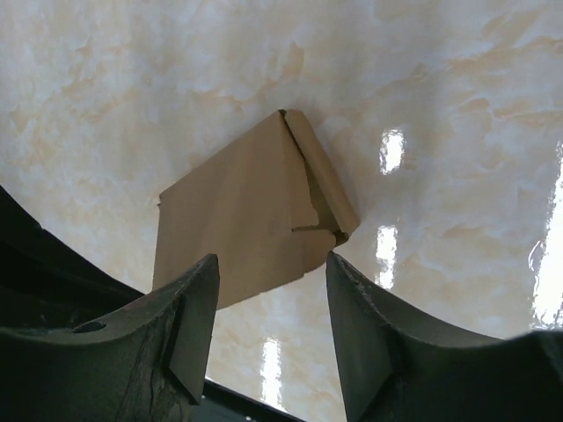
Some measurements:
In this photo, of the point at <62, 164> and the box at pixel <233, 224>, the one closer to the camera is the box at pixel <233, 224>.
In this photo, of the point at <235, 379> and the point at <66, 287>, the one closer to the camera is the point at <66, 287>.
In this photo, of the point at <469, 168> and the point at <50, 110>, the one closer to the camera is the point at <469, 168>.
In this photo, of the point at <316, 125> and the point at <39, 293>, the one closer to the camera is the point at <39, 293>.
